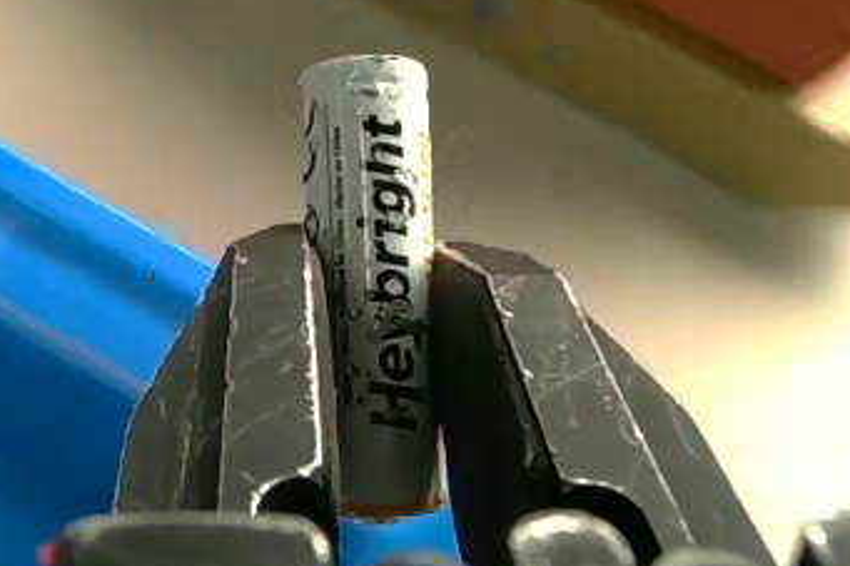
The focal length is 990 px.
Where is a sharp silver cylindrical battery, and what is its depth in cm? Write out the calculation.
Location: (367, 285)
Opposite edges: (363, 55), (379, 516)
Span in the image = sqrt((379 - 363)^2 + (516 - 55)^2) = 461 px
Real span ≈ 4.7 cm
Distance from the camera = focal length * real span / span in the image = 990 * 4.7 / 461 = 10.1 cm
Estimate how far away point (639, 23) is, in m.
0.278
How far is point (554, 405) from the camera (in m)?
0.068
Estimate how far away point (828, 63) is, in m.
0.263
